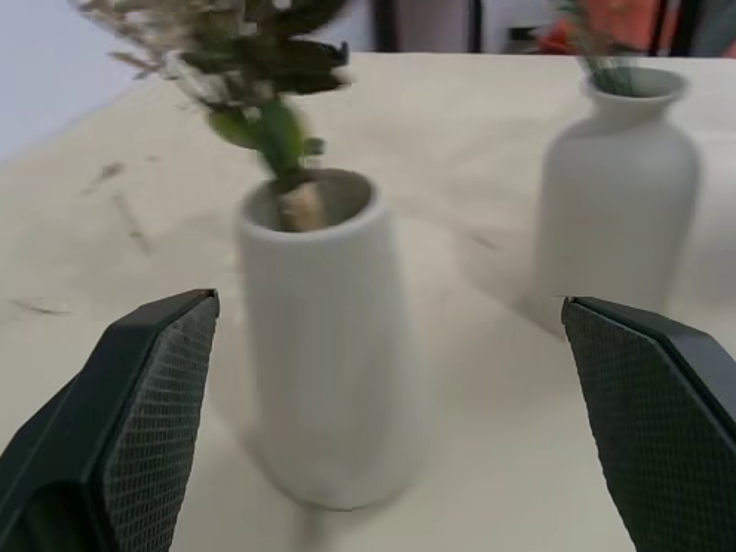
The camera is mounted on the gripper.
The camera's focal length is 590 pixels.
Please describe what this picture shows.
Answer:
Two pale vases holding plant stems stand on a light-coloured surface, with a pair of dark gripper jaws in the foreground.
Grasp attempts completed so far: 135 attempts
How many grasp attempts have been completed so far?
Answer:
A total of 135 grasp attempts have been completed so far.
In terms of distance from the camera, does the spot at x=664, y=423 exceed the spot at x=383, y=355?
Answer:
Nope
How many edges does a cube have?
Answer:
A cube has twelve edges.
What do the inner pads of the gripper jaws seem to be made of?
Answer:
They seem to be made of a dark, textured rubber or plastic.
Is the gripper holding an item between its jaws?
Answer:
No, the jaws are open and are not gripping anything.
